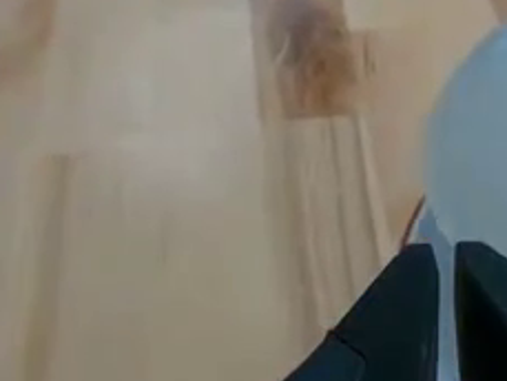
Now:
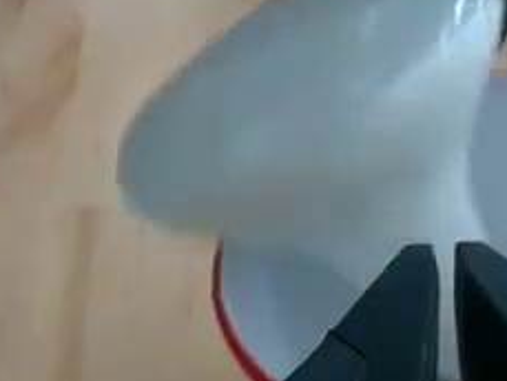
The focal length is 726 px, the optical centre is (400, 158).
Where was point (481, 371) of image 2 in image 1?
on the gripper
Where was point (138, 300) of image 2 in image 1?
[113, 247]
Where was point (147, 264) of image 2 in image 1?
[123, 212]
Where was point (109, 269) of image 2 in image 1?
[85, 217]
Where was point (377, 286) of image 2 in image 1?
on the gripper
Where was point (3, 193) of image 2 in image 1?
out of view
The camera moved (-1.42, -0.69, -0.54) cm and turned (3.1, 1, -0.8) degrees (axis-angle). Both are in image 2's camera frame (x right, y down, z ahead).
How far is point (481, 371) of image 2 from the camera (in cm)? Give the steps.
Same point in image 1: it moves with the camera, so can't triangulate
Depth ≈ 9.1 cm
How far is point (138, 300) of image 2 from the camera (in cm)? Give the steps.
Same point in image 1: (113, 247)
Lens distortion: small
Corrected for the turn = (113, 247) rotated by (-3.1, -1, 0.8) degrees = (94, 284)
Shift in x = 94 − 138 = -44 px
Pixels from centre = 94 − 400 = -306 px
Depth = (focal length × move right − pixels from centre × move ahead) / shift = (726 × (-1.42) − (-306) × (-0.54)) / (-44) = (-1030.92 − 165.24) / (-44) = -1196.16 / (-44) = 27.2 cm
